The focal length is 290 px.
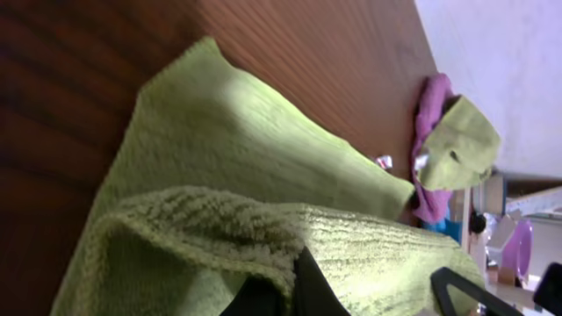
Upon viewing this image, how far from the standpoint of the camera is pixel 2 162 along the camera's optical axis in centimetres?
7.9

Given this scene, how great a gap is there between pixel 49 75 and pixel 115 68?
2.0 centimetres

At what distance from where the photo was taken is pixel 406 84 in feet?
1.28

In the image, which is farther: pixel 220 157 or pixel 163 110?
pixel 220 157

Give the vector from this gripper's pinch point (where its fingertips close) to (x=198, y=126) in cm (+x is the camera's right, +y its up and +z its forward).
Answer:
(-3.7, 4.8, 3.2)

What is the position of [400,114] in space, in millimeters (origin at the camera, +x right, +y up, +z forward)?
(153, 57, 373)

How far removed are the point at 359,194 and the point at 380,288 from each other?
0.10m

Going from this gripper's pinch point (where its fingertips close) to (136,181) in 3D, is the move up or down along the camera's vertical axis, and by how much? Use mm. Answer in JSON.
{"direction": "up", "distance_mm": 25}

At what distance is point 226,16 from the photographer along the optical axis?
0.14 meters

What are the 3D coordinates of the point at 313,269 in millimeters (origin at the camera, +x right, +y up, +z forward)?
(8, -29, 75)

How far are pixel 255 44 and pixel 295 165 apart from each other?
0.08 m

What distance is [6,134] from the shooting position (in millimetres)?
79

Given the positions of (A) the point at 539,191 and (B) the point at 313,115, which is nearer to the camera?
(B) the point at 313,115

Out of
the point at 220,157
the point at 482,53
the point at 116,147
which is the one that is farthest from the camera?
the point at 482,53

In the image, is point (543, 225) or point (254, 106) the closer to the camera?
point (254, 106)

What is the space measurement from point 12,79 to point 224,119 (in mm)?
75

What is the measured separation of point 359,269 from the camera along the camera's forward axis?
0.14 meters

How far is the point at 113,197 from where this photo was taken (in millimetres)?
99

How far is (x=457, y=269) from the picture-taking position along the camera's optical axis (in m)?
0.26

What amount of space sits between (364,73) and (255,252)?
0.24 meters

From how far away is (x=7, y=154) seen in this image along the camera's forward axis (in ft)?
0.26

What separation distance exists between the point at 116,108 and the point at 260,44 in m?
0.09

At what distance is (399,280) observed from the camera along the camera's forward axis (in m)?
0.19

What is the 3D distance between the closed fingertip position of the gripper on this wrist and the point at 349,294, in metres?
0.07

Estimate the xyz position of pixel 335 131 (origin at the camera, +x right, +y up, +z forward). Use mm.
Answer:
(42, 22, 233)

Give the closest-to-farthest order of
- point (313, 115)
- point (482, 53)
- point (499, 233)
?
1. point (313, 115)
2. point (482, 53)
3. point (499, 233)

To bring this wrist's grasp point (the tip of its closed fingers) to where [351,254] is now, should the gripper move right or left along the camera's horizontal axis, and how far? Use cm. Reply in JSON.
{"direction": "right", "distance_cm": 3.3}
